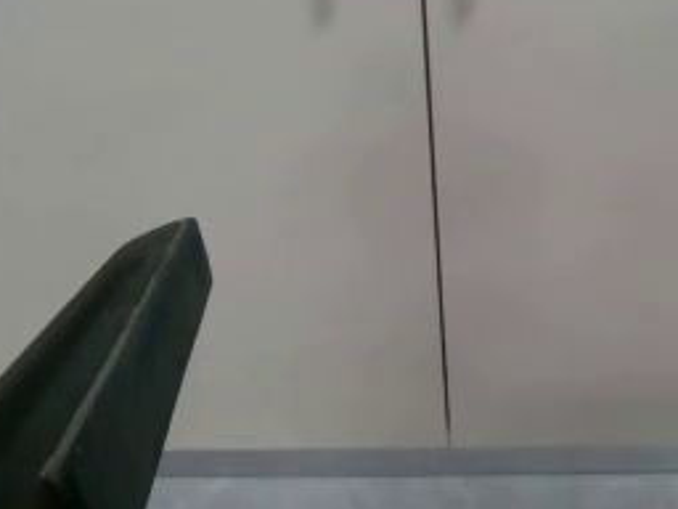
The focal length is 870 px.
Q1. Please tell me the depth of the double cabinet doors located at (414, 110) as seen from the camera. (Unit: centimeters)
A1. 53.7

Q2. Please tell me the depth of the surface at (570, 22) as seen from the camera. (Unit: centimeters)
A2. 49.0

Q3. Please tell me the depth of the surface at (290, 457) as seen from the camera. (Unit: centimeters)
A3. 84.4

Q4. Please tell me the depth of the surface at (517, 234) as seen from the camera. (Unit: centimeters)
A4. 59.2

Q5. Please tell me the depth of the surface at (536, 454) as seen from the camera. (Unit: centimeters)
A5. 80.3

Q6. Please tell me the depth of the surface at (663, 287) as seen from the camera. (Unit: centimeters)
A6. 61.0

